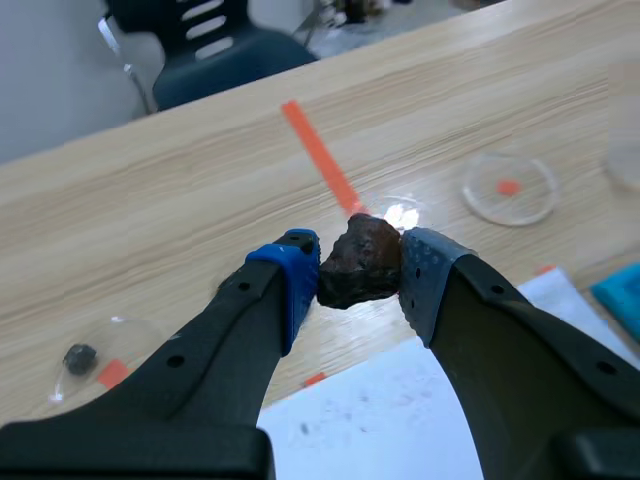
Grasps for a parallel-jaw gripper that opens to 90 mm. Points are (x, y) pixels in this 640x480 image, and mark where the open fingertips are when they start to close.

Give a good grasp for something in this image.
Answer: [[65, 391], [104, 335]]

